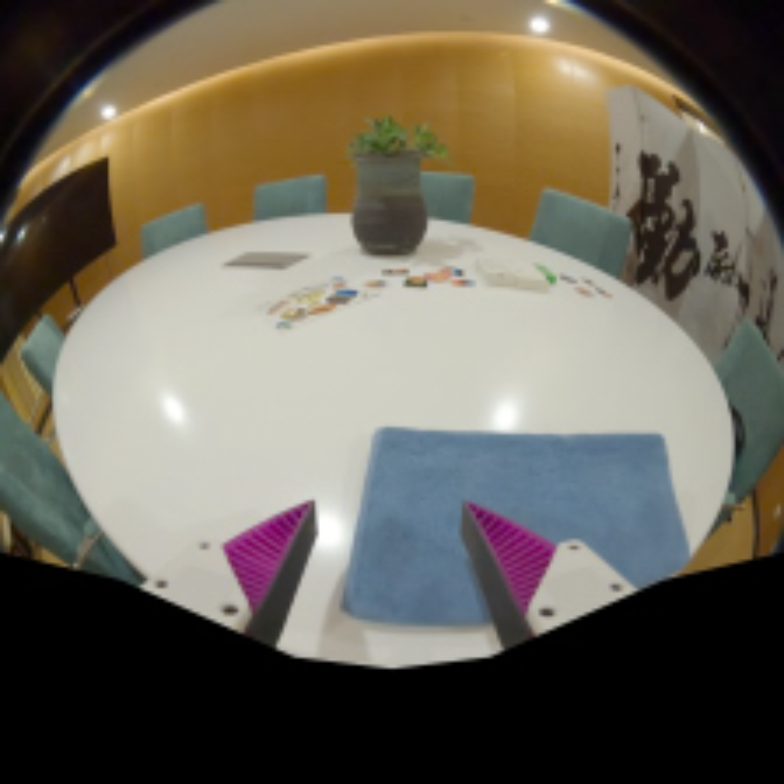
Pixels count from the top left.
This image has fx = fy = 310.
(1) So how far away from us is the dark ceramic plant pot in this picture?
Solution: approximately 642 millimetres
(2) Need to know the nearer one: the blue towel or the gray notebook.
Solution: the blue towel
